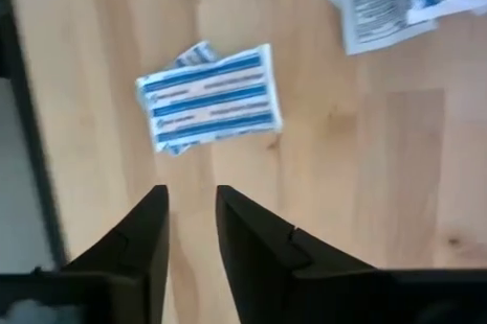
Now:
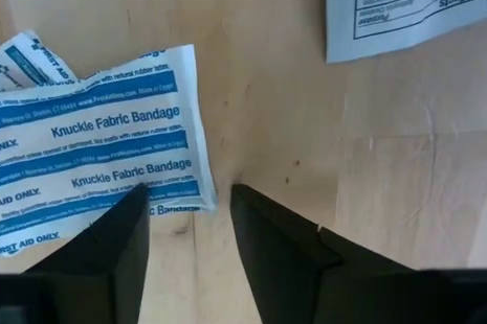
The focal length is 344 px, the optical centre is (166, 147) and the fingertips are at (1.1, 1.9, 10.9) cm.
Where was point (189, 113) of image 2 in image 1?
[267, 76]
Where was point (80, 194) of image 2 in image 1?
[213, 119]
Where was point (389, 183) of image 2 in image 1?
[386, 117]
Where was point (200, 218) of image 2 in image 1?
[283, 139]
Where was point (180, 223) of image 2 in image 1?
[271, 141]
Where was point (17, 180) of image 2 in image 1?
[186, 110]
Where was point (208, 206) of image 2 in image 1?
[277, 128]
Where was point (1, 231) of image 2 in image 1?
[175, 136]
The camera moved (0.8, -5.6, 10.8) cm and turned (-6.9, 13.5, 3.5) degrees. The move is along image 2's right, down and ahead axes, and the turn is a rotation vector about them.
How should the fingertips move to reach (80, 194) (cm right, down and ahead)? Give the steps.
In image 1: (213, 119)
Lens distortion: small
Corrected for the turn = (213, 119) rotated by (6.9, -13.5, -3.5) degrees = (128, 76)
Shift in y = 76 - 194 = -118 px
Pixels from centre = 76 - 147 = -71 px
Depth = (focal length × move down - pixels from centre × move ahead) / shift = (344 × (-5.6) - (-71) × 10.8) / (-118) = (-1926.4 - (-766.8)) / (-118) = -1159.6 / (-118) = 9.8 cm
Right of the camera = (x - centre x) × depth / focal length = (80 - 166) × 9.8 / 344 = -2.5 cm
Down from the camera = (y - centre y) × depth / focal length = (194 - 147) × 9.8 / 344 = 1.3 cm
From the fingertips = (right, down, depth) - fingertips = (-2.5, 1.3, 9.8) - (1.1, 1.9, 10.9) = (-3.6, -0.6, -1.1) cm
Between the fingers? maybe
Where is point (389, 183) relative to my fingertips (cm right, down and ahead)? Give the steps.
In image 1: (386, 117)
Lens distortion: small
Corrected for the turn = (386, 117) rotated by (6.9, -13.5, -3.5) degrees = (285, 70)
Shift in y = 70 - 183 = -113 px
Pixels from centre = 70 - 147 = -77 px
Depth = (focal length × move down - pixels from centre × move ahead) / shift = (344 × (-5.6) - (-77) × 10.8) / (-113) = (-1926.4 - (-831.6)) / (-113) = -1094.8 / (-113) = 9.7 cm
Right of the camera = (x - centre x) × depth / focal length = (389 - 166) × 9.7 / 344 = 6.3 cm
Down from the camera = (y - centre y) × depth / focal length = (183 - 147) × 9.7 / 344 = 1.0 cm
From the fingertips = (right, down, depth) - fingertips = (6.3, 1.0, 9.7) - (1.1, 1.9, 10.9) = (5.2, -0.9, -1.2) cm
Between the fingers? no
